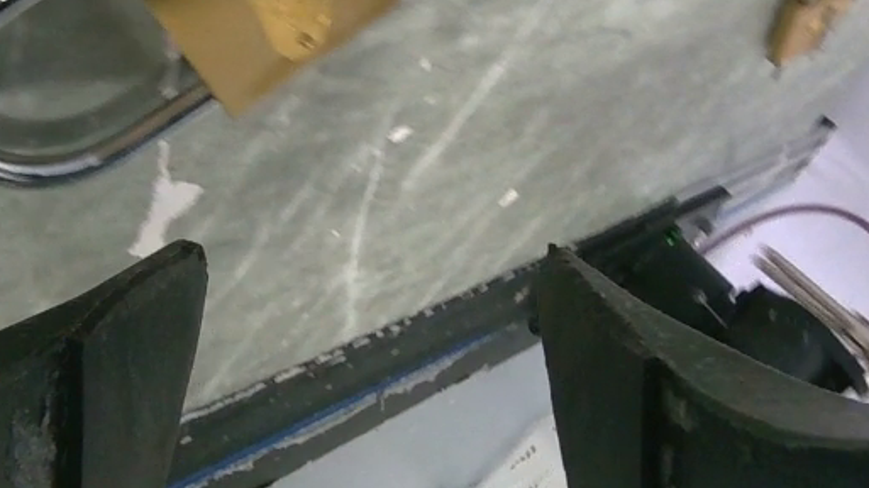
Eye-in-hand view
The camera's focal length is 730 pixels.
Q: If the robot shifts sideways to the camera's right, does it go toward or away from the brass padlock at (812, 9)?
A: toward
Q: If I widen the canvas only on the side opposite where the brass padlock lies relative to the gripper, do I extend the left or right edge?
A: left
